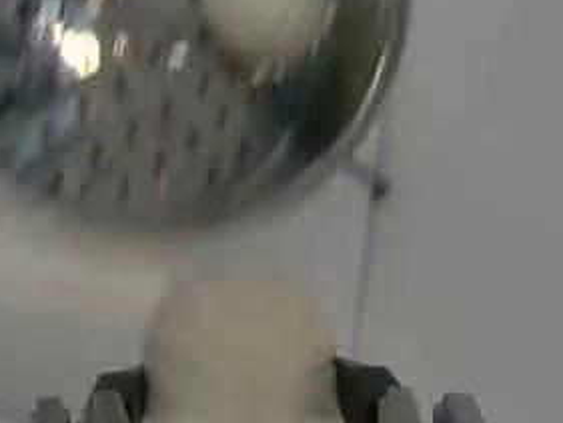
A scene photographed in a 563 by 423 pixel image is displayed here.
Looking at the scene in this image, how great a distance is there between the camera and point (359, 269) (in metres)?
0.60

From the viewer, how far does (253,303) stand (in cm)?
22.7

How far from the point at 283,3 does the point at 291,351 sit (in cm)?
20.8

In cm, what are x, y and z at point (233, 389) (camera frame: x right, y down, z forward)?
(-1.6, 5.6, 20.7)

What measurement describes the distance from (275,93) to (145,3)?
89mm

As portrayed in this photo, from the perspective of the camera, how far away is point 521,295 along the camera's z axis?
670 millimetres

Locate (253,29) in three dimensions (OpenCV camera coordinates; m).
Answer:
(-0.016, -0.097, 0.355)

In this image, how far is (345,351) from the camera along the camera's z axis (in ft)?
1.91

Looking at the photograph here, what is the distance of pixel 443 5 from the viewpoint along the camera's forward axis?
644 millimetres

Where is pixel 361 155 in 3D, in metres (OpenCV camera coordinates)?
(0.071, -0.051, 0.618)

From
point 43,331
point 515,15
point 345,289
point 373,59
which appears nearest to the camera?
point 373,59

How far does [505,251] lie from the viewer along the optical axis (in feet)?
2.19

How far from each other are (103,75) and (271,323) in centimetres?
18.1

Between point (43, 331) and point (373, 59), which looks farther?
point (43, 331)

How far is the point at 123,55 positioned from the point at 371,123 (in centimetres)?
13.4

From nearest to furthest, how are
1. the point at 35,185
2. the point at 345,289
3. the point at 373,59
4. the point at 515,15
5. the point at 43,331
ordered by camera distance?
1. the point at 35,185
2. the point at 373,59
3. the point at 43,331
4. the point at 345,289
5. the point at 515,15

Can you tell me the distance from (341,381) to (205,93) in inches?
8.00

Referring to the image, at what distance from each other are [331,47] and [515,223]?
0.37m

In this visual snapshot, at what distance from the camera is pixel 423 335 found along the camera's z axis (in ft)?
2.00

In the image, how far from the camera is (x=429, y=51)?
0.64 m

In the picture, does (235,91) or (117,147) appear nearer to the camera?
(117,147)

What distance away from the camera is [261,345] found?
0.22 meters

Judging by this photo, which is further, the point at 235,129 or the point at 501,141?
the point at 501,141
